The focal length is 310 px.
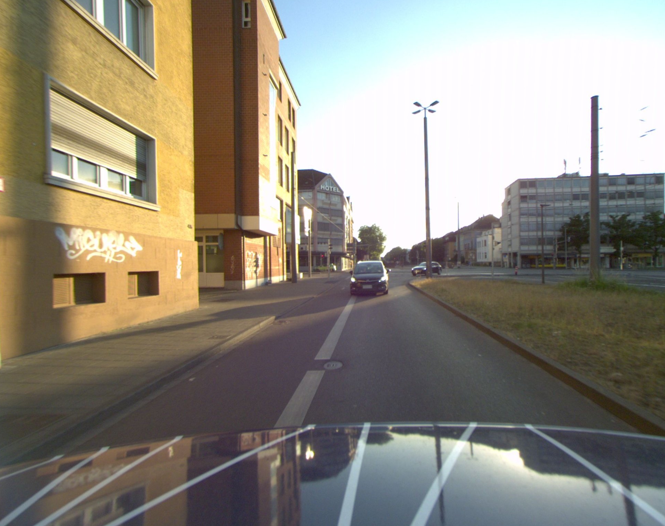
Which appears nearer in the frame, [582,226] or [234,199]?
[234,199]

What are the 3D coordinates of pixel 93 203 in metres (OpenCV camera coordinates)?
(-4.65, -1.17, 6.83)

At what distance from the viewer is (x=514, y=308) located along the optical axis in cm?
932

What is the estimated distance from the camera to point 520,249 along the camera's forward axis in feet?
209

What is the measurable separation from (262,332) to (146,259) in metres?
3.28

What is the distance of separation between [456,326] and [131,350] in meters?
6.84

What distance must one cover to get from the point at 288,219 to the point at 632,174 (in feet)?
247

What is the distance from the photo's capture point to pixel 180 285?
31.1ft

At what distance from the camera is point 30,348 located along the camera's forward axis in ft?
18.4

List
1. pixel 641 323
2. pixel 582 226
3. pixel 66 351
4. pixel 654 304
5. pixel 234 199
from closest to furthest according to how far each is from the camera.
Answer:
pixel 66 351, pixel 641 323, pixel 654 304, pixel 234 199, pixel 582 226

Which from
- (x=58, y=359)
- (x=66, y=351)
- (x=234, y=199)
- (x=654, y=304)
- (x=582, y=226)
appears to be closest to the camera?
(x=58, y=359)

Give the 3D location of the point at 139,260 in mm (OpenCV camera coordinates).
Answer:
(-4446, -41, 7962)

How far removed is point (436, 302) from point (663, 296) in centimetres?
788

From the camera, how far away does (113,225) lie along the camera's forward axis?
7.35 m

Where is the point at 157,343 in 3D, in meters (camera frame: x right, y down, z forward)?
(-3.42, 1.61, 6.71)

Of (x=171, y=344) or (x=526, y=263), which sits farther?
(x=526, y=263)

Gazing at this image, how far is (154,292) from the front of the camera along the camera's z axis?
8.52 meters

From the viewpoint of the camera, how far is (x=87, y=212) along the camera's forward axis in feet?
22.0

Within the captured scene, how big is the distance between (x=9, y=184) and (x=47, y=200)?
586 millimetres

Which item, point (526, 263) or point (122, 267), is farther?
point (526, 263)

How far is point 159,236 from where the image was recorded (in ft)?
28.8

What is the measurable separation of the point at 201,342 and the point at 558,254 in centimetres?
7010

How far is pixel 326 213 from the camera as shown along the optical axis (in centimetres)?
7041
